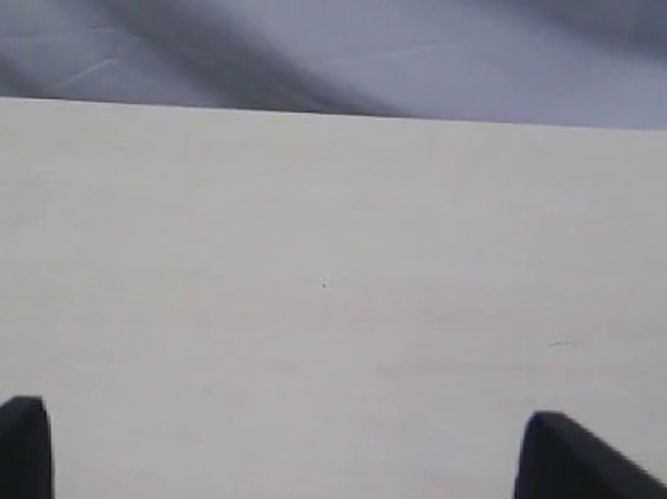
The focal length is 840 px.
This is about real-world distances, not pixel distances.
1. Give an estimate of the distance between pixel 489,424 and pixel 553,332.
7.2 cm
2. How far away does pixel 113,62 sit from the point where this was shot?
94.9 cm
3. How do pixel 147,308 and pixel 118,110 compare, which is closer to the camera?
pixel 147,308
